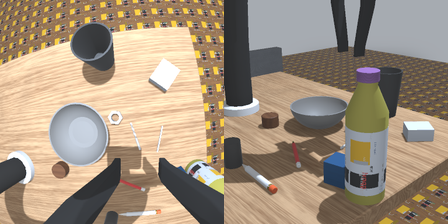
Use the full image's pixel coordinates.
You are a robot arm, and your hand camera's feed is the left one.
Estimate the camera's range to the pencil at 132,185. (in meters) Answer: Estimated at 0.315 meters.
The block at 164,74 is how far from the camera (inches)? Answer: Somewhere near 11.2 inches.
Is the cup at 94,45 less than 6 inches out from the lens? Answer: no
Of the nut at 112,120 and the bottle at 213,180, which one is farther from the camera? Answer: The nut lies farther out.
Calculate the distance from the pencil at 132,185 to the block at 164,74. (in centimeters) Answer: Around 24.5 centimeters, point to point.
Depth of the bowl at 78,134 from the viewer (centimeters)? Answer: It's about 33.2 centimeters away.
